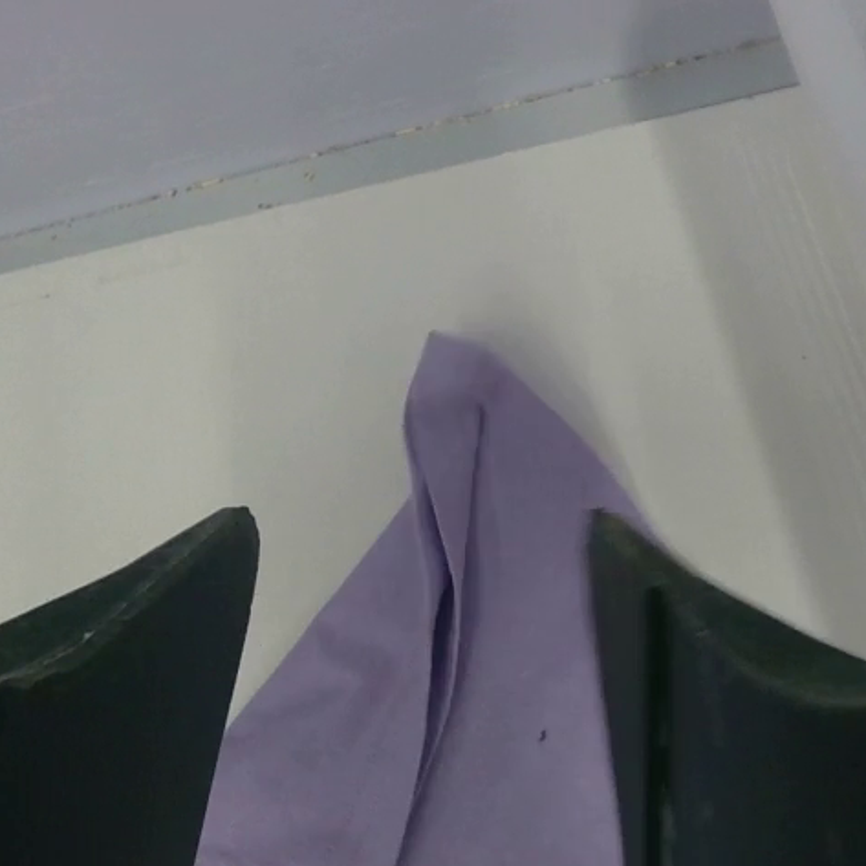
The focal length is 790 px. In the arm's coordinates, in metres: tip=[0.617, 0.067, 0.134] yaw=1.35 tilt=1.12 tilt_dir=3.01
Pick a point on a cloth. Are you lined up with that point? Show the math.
Cloth: pixel (414, 764)
Going straight down, the gripper lands at: (489, 567)
Error right in the picture ≈ -0.025 m
Error up in the picture ≈ -0.061 m
Picture right, in the arm's axes = (cos(yaw), sin(yaw)) = (cos(1.35), sin(1.35)) = (0.219, 0.976)
Picture up, in the arm's axes = (-sin(yaw), cos(yaw)) = (-0.976, 0.219)
Move = error right × picture right + error up × picture up = -0.025 × (0.219, 0.976) + (-0.061) × (-0.976, 0.219) = (0.054, -0.038) m
New position = tip + move = (0.617, 0.067) + (0.054, -0.038) = (0.671, 0.029) m
Length of the move = √(0.054² + (-0.038)²) = 0.066 m
Lined up (within 0.02 m)? 0.066 ≥ 0.02, so no
